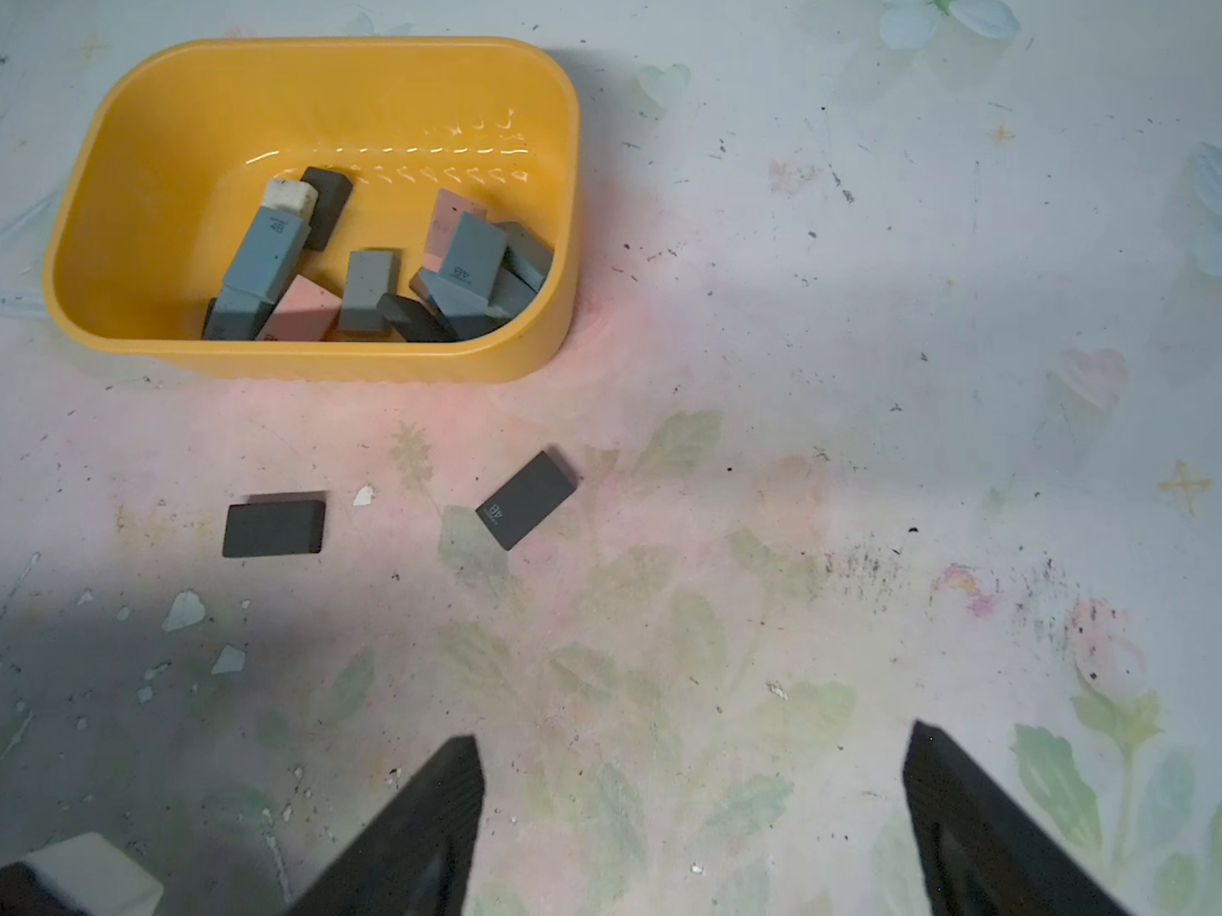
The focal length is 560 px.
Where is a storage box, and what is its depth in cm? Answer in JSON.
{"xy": [157, 131], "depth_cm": 30.2}
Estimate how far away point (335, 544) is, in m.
0.29
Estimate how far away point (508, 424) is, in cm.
30.6
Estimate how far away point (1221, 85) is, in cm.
34.9
